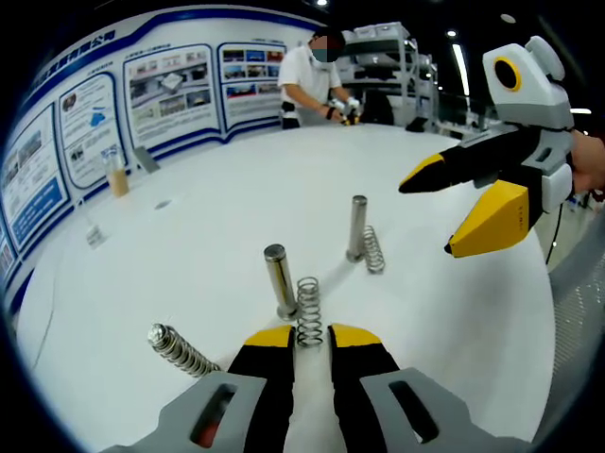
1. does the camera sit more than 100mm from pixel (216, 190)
Yes
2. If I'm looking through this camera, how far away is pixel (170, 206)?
It's 317mm away.
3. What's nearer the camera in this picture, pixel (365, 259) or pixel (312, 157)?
It's pixel (365, 259).
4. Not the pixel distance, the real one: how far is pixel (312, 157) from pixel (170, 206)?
They're about 353mm apart.
